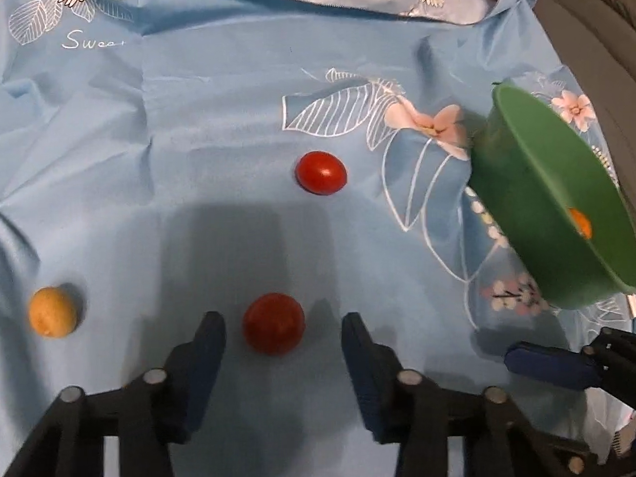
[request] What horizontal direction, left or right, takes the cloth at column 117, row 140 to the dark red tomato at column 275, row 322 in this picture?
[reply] right
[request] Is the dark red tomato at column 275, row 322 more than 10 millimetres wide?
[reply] yes
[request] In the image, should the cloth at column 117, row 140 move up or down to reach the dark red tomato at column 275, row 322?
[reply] down
